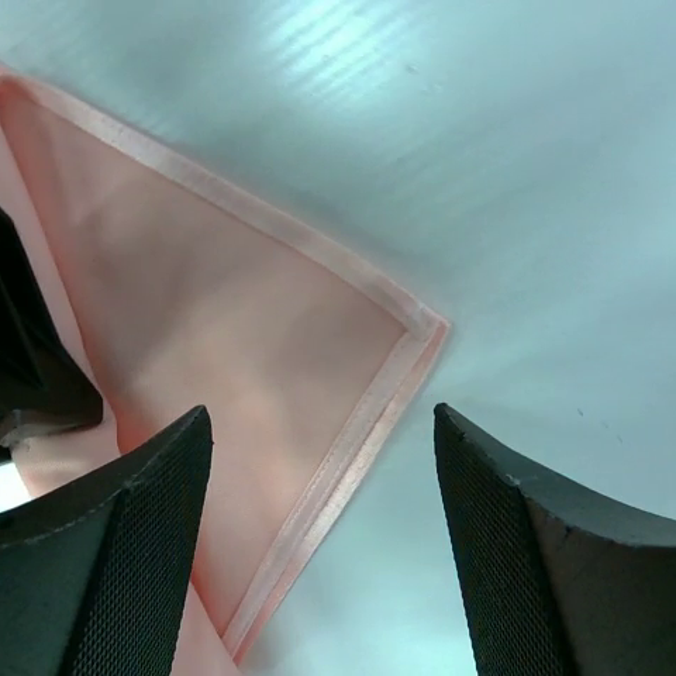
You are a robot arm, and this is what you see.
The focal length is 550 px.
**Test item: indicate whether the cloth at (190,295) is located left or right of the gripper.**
Left

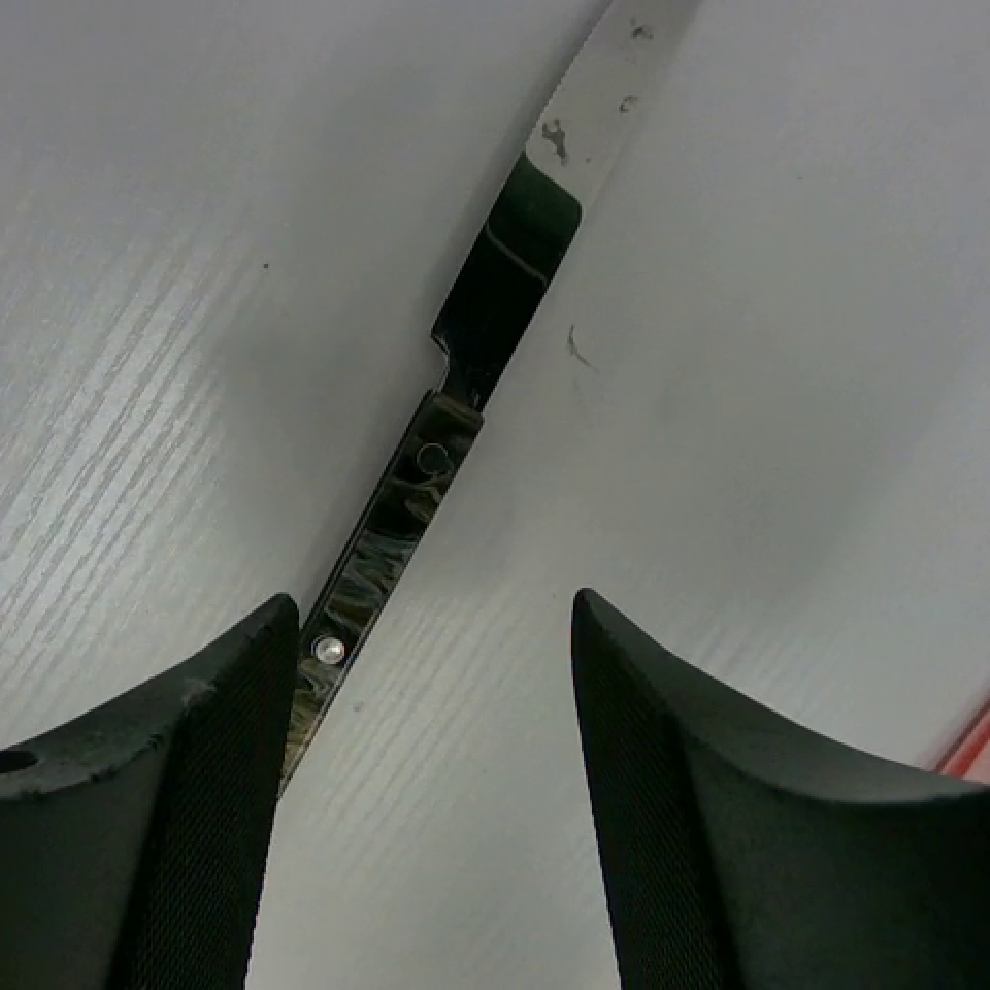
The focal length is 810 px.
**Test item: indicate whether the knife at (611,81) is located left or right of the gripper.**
Right

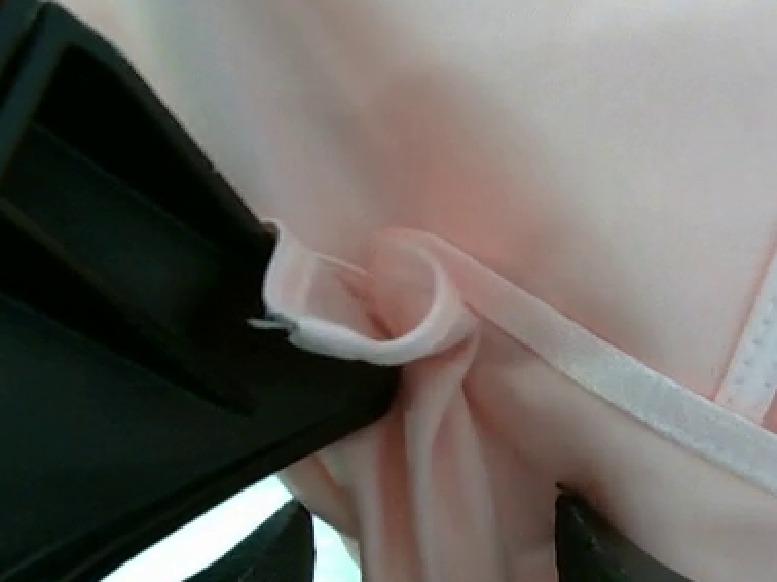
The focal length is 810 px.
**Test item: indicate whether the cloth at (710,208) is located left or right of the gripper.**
Right

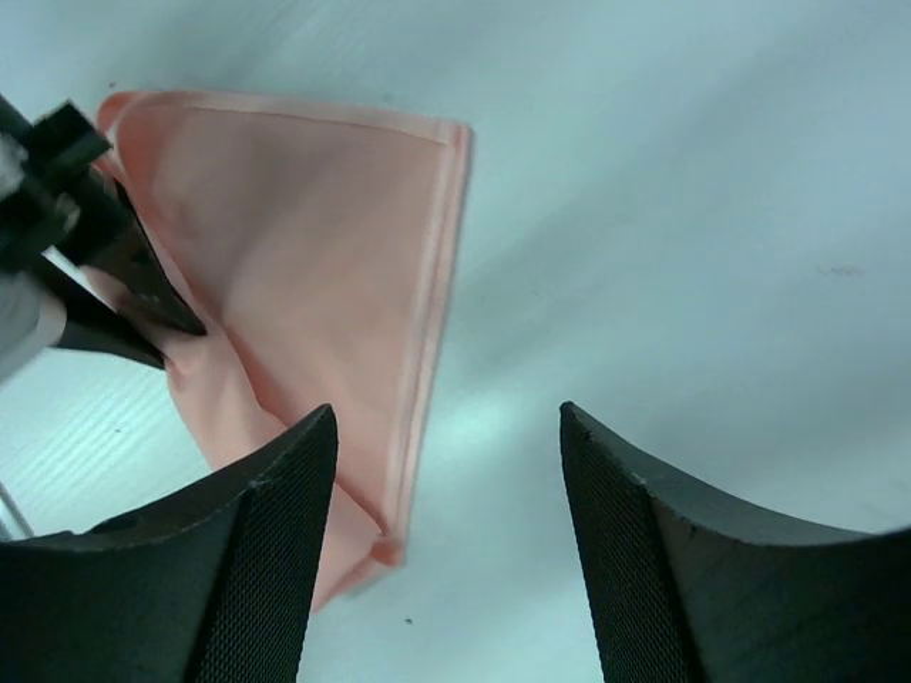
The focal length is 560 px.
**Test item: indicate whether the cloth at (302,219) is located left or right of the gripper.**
Left

